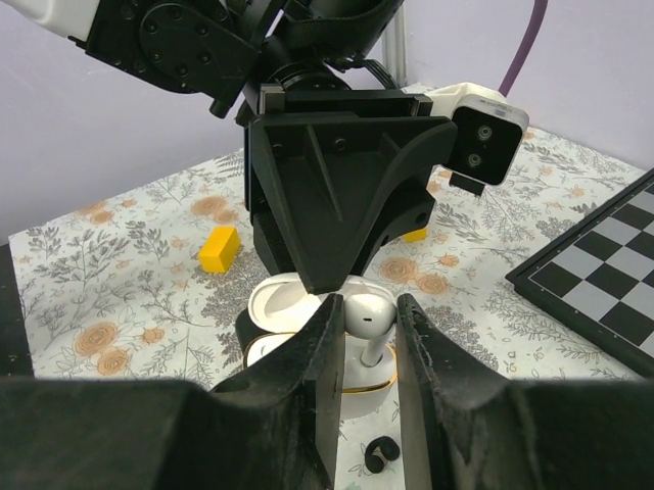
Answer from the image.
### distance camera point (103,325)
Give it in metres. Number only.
0.459

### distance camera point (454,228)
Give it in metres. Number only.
0.501

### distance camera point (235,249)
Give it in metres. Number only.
0.513

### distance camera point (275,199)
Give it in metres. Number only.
0.175

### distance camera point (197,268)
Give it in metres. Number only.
0.505

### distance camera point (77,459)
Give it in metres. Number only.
0.032

